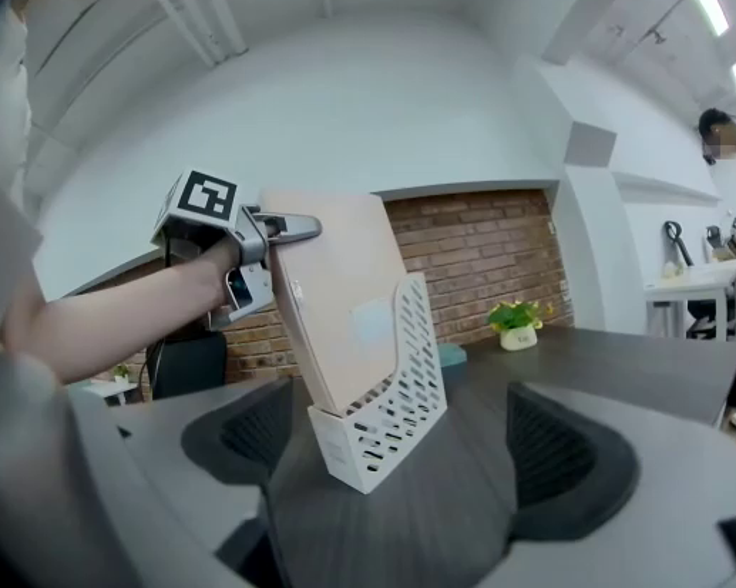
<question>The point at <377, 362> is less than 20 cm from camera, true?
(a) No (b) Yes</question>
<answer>(a) No</answer>
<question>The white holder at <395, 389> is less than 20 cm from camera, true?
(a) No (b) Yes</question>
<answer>(a) No</answer>
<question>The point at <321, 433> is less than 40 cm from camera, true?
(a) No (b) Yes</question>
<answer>(b) Yes</answer>
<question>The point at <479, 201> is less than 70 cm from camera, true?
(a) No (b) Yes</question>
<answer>(a) No</answer>
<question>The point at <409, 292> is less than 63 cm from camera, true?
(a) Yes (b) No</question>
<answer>(a) Yes</answer>
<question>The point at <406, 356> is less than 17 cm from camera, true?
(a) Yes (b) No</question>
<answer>(b) No</answer>
